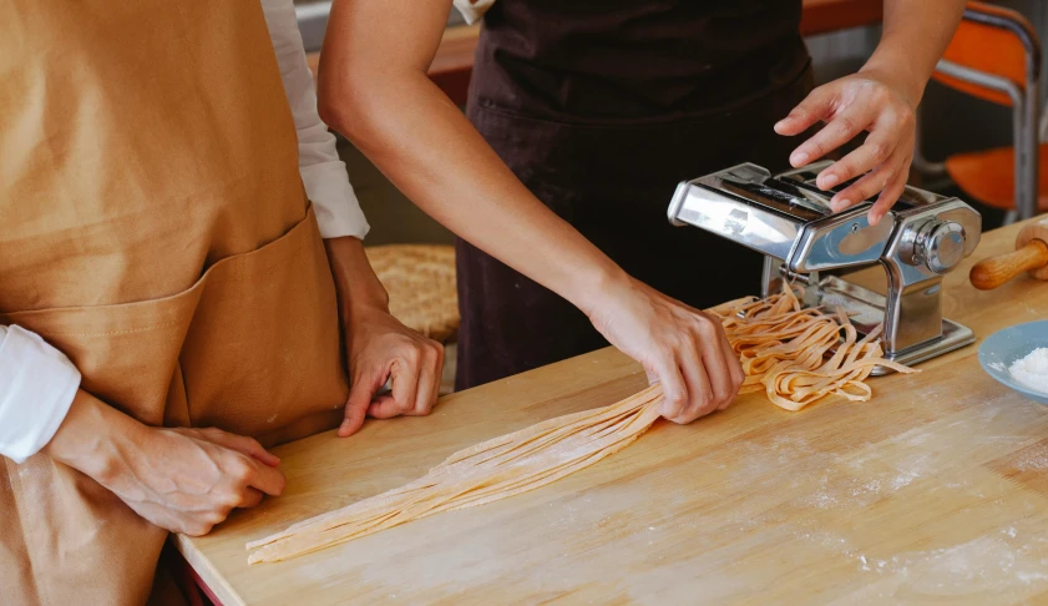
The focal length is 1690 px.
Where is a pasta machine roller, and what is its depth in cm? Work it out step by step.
Position in the image: (843, 246)
Edge pixels: (681, 183), (972, 333)
Span in pixels = sqrt((972 - 681)^2 + (333 - 183)^2) = 327 px
True span ≈ 23.0 cm
Distance from the camera = focal length * true span / span in pixels = 1690 * 23.0 / 327 = 118.9 cm
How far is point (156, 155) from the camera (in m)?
1.000
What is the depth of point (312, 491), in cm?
109.4
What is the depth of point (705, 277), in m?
1.449
